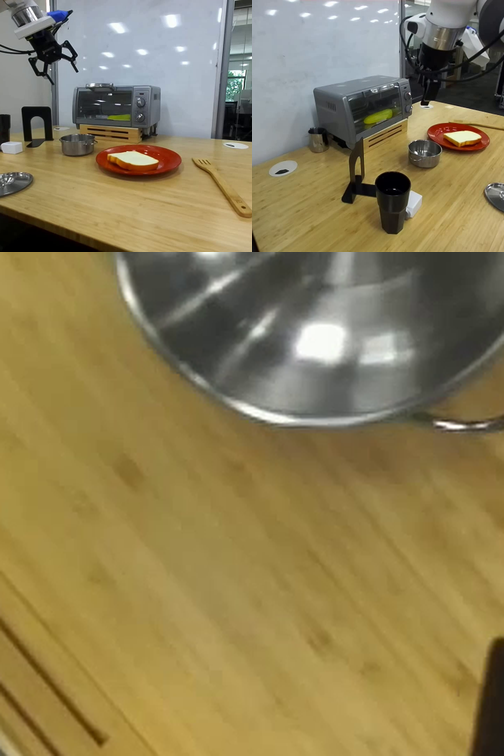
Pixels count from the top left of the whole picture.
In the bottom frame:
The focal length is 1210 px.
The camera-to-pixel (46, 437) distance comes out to 17.9 in.
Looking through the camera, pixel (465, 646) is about 17.1 in away.
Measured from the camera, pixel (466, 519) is 16.5 in away.
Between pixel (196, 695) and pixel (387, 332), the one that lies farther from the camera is pixel (196, 695).
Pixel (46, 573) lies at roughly 18.7 in from the camera.
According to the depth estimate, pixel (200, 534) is 17.7 in from the camera.
